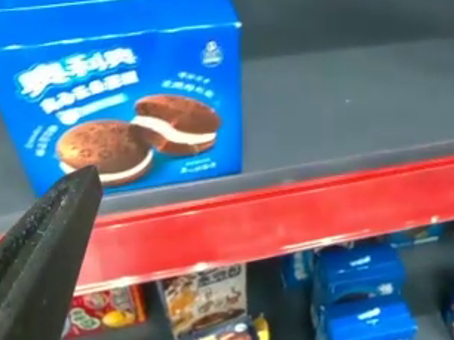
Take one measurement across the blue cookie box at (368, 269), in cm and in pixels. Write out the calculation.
Real span: about 10.2 cm
Edge pixels: (313, 289), (399, 259)
Span in pixels = sqrt((399 - 313)^2 + (289 - 259)^2) = 91 px
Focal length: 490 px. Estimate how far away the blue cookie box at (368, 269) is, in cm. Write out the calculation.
Depth = focal length * real span / span in pixels = 490 * 10.2 / 91 = 54.9 cm
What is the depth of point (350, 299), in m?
0.535
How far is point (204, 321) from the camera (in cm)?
50.5
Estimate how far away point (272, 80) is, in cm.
32.6
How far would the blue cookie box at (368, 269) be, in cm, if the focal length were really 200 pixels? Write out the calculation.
Depth = focal length * real span / span in pixels = 200 * 10.2 / 91 = 22.4 cm
